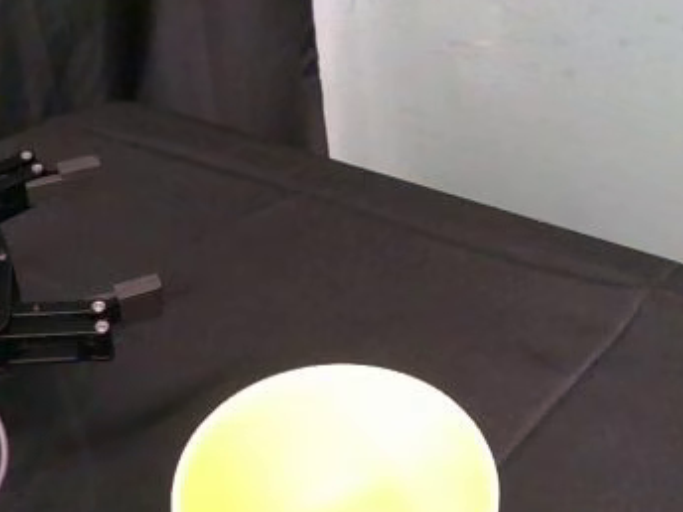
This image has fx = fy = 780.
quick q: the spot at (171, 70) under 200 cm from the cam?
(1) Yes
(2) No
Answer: (1) Yes
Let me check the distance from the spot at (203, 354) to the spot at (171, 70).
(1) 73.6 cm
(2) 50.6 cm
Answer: (2) 50.6 cm
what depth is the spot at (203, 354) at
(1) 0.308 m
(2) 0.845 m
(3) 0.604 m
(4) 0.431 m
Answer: (4) 0.431 m
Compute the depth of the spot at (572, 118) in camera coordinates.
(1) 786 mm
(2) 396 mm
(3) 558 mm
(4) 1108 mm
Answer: (1) 786 mm
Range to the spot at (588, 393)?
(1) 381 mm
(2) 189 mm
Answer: (1) 381 mm
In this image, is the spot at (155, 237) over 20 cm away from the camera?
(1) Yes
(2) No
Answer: (1) Yes
